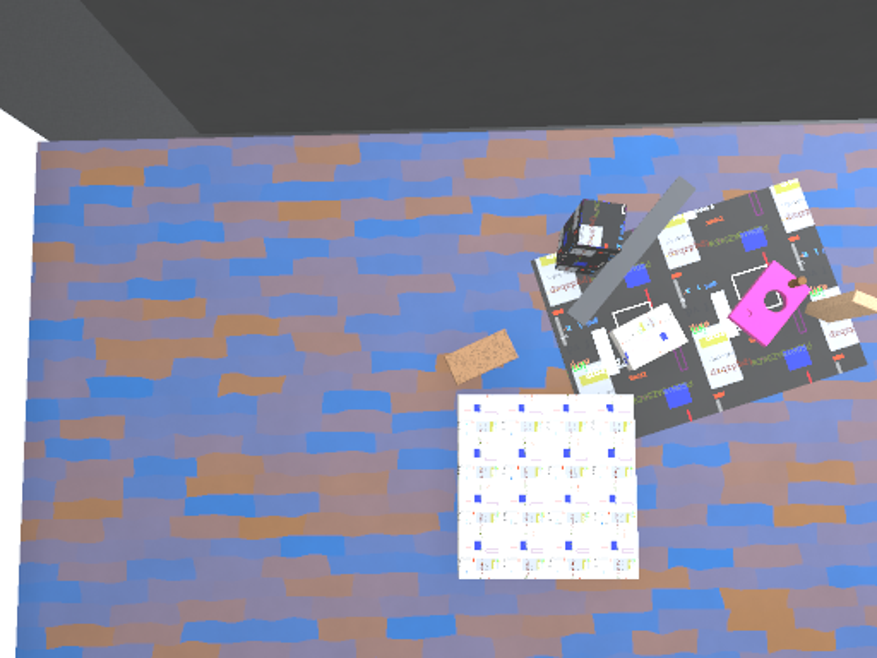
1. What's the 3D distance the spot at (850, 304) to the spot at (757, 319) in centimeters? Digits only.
11
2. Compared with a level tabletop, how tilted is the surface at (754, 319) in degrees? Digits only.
3
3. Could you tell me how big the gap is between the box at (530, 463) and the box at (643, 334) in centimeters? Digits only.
3
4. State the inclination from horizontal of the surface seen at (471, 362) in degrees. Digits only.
0
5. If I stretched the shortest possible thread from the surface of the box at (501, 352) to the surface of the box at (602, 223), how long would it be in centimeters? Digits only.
10
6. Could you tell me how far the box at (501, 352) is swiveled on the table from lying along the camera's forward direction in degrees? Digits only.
66
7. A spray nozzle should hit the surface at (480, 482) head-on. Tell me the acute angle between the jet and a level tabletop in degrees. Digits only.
90
